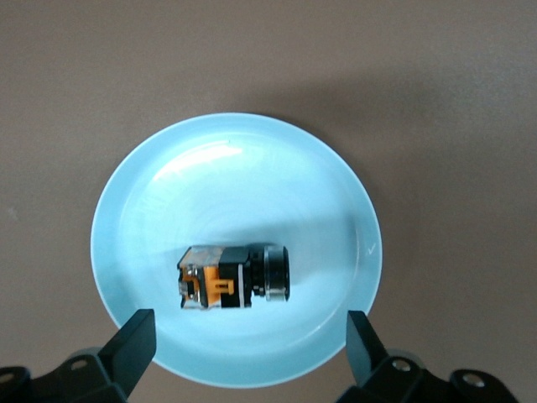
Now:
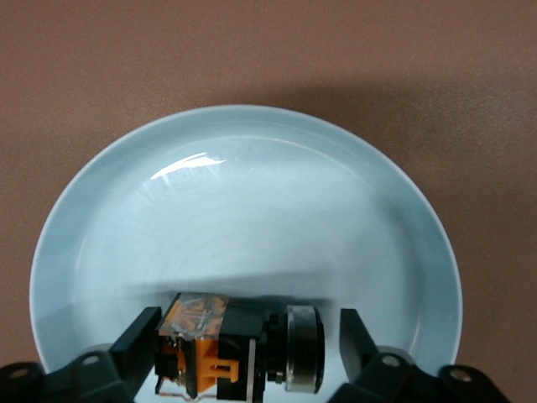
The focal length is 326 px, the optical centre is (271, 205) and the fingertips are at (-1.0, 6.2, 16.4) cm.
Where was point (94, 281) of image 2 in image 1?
[131, 243]
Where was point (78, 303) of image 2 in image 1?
[122, 260]
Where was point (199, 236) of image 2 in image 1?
[200, 205]
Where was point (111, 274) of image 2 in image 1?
[142, 237]
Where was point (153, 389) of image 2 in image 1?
[179, 305]
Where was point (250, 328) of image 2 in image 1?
[239, 258]
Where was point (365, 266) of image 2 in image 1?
[317, 217]
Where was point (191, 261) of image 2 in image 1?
[197, 223]
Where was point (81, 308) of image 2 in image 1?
[125, 263]
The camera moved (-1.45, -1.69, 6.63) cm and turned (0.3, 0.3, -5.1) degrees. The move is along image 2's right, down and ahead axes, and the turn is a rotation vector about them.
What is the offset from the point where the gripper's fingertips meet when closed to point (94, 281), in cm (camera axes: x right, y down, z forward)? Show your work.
In image 1: (131, 243)
Lens distortion: small
Without the rotation = (131, 243) rotated by (-0.3, -0.3, 5.1) degrees = (126, 232)
Shift in y = 232 - 281 = -49 px
Pixels from centre = 232 - 205 = 27 px
Depth = (focal length × move down - pixels from centre × move ahead) / shift = (326 × (-1.69) - 27 × 6.63) / (-49) = (-550.94 - 179.01) / (-49) = -729.95 / (-49) = 14.9 cm
Right of the camera = (x - centre x) × depth / focal length = (94 - 271) × 14.9 / 326 = -8.1 cm
Down from the camera = (y - centre y) × depth / focal length = (281 - 205) × 14.9 / 326 = 3.5 cm
Offset = (right, down, depth) - fingertips = (-8.1, 3.5, 14.9) - (-1.0, 6.2, 16.4) = (-7.1, -2.7, -1.5) cm
Between the fingers? no
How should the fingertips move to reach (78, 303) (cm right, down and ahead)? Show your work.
In image 1: (122, 260)
Lens distortion: small
Without the rotation = (122, 260) rotated by (-0.3, -0.3, 5.1) degrees = (115, 248)
Shift in y = 248 - 303 = -55 px
Pixels from centre = 248 - 205 = 43 px
Depth = (focal length × move down - pixels from centre × move ahead) / shift = (326 × (-1.69) - 43 × 6.63) / (-55) = (-550.94 - 285.09) / (-55) = -836.03 / (-55) = 15.2 cm
Right of the camera = (x - centre x) × depth / focal length = (78 - 271) × 15.2 / 326 = -9.0 cm
Down from the camera = (y - centre y) × depth / focal length = (303 - 205) × 15.2 / 326 = 4.6 cm
Offset = (right, down, depth) - fingertips = (-9.0, 4.6, 15.2) - (-1.0, 6.2, 16.4) = (-8.0, -1.6, -1.2) cm
Between the fingers? no
